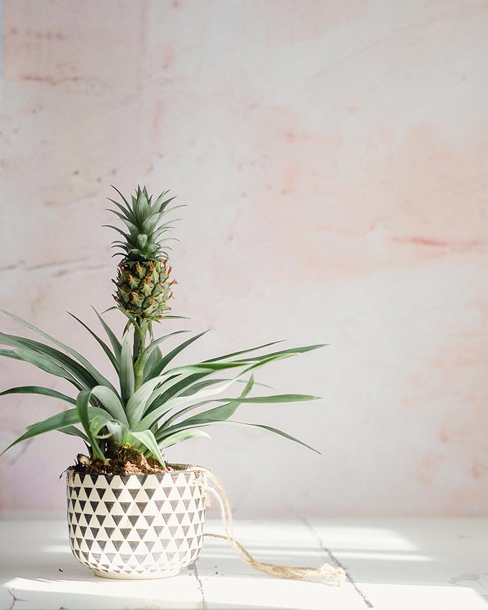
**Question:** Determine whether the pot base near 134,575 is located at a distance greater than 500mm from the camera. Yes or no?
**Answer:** Yes.

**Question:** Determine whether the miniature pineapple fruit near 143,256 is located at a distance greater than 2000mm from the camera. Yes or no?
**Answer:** No.

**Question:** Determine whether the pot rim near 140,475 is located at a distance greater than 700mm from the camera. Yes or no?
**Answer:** Yes.

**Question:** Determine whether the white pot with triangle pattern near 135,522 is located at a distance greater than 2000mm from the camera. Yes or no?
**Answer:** No.

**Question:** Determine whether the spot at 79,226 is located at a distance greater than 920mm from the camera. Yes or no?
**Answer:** Yes.

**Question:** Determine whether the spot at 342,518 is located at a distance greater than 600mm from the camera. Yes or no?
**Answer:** Yes.

